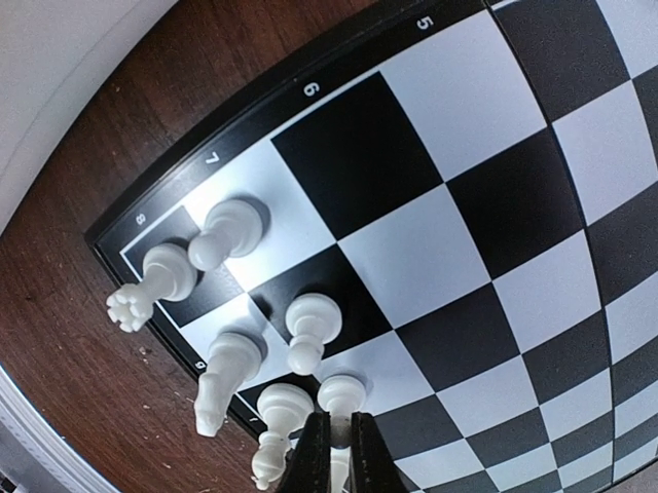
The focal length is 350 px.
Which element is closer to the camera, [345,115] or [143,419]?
[345,115]

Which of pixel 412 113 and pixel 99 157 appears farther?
pixel 99 157

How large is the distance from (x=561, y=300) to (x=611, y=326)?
0.028m

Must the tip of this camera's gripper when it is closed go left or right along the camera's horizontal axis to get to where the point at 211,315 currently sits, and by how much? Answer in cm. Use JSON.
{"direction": "left", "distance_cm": 4.1}

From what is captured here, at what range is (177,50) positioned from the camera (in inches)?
3.54

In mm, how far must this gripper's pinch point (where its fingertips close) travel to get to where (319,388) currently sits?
17

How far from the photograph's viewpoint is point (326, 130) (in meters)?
0.081

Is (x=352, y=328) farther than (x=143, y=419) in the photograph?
No

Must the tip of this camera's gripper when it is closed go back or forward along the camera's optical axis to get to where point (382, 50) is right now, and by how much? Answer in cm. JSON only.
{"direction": "back", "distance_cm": 2.0}

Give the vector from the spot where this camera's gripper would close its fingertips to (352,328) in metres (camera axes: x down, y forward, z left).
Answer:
(-0.030, 0.008, -0.004)

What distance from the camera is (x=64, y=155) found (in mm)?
106

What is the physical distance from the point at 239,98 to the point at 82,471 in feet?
1.183

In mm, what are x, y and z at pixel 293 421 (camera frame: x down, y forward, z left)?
(58, 104, 13)

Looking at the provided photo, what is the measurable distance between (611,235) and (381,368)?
0.082 meters

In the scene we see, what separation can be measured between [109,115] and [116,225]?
0.133 feet

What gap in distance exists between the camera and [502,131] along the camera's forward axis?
7.6cm

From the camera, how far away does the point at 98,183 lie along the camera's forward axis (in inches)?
4.31

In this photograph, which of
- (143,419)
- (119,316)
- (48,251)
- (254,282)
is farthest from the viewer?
(143,419)

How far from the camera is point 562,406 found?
10.7cm

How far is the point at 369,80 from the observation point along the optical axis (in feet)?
0.248

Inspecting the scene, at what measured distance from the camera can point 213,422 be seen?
0.082m

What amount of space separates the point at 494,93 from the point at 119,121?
11.6 centimetres

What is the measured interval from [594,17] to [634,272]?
0.078 m

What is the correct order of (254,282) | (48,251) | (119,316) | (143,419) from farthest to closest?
(143,419) → (48,251) → (254,282) → (119,316)

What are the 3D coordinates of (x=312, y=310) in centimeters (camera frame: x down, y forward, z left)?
(1.8, 9.3, 0.6)

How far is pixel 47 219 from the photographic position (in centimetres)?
11.9

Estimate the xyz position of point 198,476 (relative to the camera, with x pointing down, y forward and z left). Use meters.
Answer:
(0.149, 0.178, 0.087)
